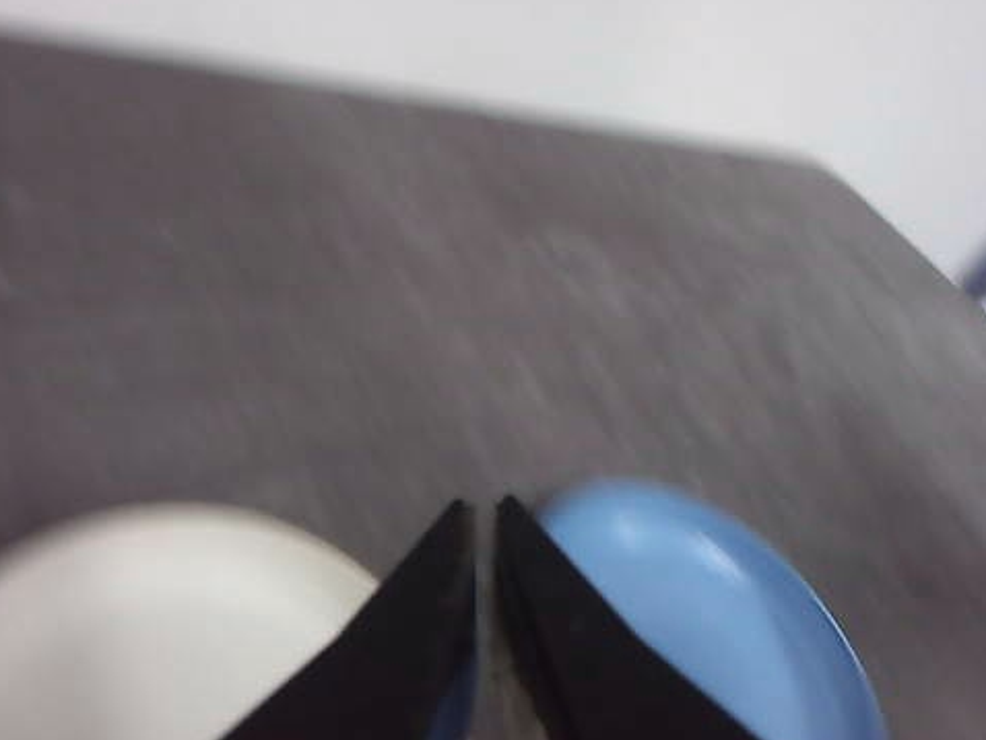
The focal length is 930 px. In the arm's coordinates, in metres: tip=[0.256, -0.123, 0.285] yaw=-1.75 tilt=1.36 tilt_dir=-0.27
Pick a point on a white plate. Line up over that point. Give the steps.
White plate: pixel (91, 656)
Going straight down, the gripper lands: below the picture
Error right in the picture ≈ -0.055 m
Error up in the picture ≈ 0.133 m
Picture right, in the arm's axes = (cos(yaw), sin(yaw)) = (cos(-1.75), sin(-1.75)) = (-0.178, -0.984)
Picture up, in the arm's axes = (-sin(yaw), cos(yaw)) = (0.984, -0.178)
Move = error right × picture right + error up × picture up = -0.055 × (-0.178, -0.984) + 0.133 × (0.984, -0.178) = (0.141, 0.030) m
Target = tip + move = (0.256, -0.123) + (0.141, 0.030) = (0.397, -0.093) m
Distance to move = √(0.141² + 0.030²) = 0.144 m
Lined up before the move (within 0.02 m)? 0.144 ≥ 0.02, so no
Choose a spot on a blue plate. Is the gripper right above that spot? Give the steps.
Blue plate: pixel (698, 584)
Going straight down, the gripper lands: below the picture
Error right in the picture ≈ 0.228 m
Error up in the picture ≈ 0.254 m
Picture right, in the arm's axes = (cos(yaw), sin(yaw)) = (cos(-1.75), sin(-1.75)) = (-0.178, -0.984)
Picture up, in the arm's axes = (-sin(yaw), cos(yaw)) = (0.984, -0.178)
Move = error right × picture right + error up × picture up = 0.228 × (-0.178, -0.984) + 0.254 × (0.984, -0.178) = (0.209, -0.270) m
Target = tip + move = (0.256, -0.123) + (0.209, -0.270) = (0.465, -0.393) m
Distance to move = √(0.209² + (-0.270)²) = 0.341 m
Lined up (within 0.02 m)? 0.341 ≥ 0.02, so no
